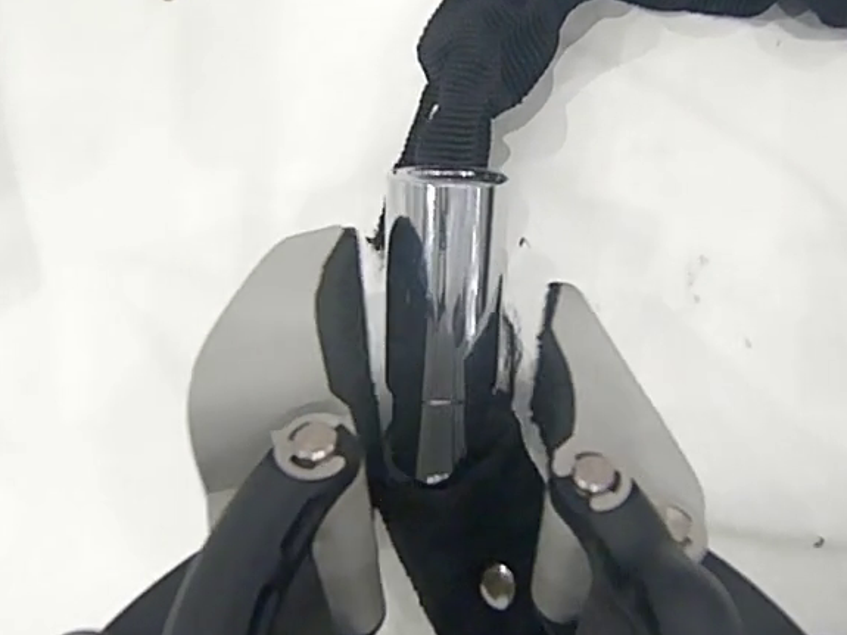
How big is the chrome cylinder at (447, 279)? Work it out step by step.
Actual size ~ 4.7 cm
Opposite edges: (447, 170), (447, 478)
Size in the image = 478 - 170 = 308 px
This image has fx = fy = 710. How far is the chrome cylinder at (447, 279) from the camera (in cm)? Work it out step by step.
Depth = focal length * actual size / size in the image = 710 * 4.7 / 308 = 10.8 cm
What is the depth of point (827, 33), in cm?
14.5
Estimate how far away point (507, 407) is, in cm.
11.2
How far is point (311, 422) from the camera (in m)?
0.09
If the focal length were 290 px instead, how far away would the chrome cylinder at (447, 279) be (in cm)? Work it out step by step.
Depth = focal length * actual size / size in the image = 290 * 4.7 / 308 = 4.4 cm
